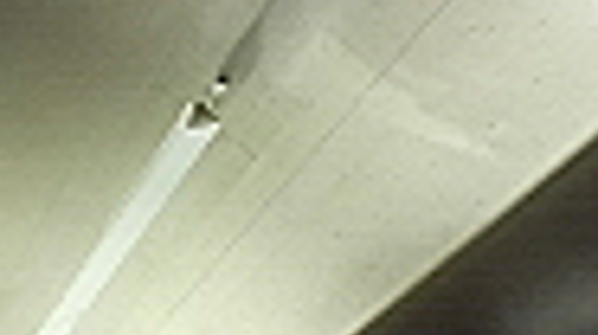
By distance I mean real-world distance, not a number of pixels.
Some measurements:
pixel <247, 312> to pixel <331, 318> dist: 13.4 cm
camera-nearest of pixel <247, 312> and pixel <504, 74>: pixel <504, 74>
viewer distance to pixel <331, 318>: 89.1 cm
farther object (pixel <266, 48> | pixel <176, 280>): pixel <176, 280>
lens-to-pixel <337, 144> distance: 80.6 cm
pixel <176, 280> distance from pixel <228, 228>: 13.6 cm
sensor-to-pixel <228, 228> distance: 86.5 cm
